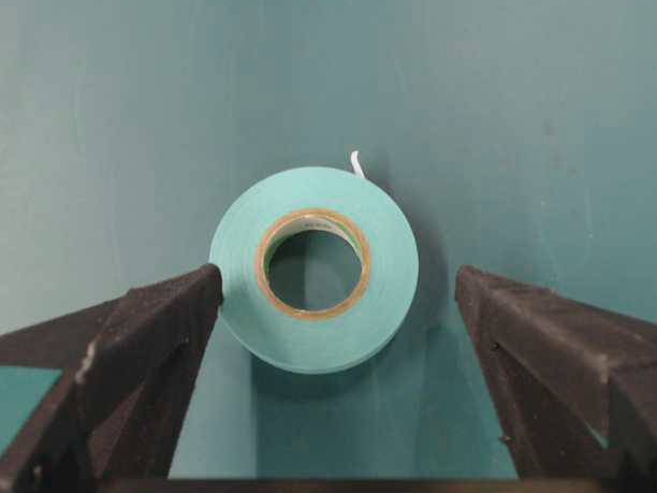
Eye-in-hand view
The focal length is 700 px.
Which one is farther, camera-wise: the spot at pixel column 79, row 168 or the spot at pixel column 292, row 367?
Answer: spot at pixel column 79, row 168
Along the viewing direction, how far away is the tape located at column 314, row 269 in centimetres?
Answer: 18.9
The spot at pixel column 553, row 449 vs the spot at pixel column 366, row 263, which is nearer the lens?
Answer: spot at pixel column 553, row 449
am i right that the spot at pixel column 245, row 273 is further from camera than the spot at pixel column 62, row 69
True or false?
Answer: False
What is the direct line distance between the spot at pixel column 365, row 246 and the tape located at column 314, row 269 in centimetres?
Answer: 1.8
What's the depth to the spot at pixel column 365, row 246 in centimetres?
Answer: 17.8
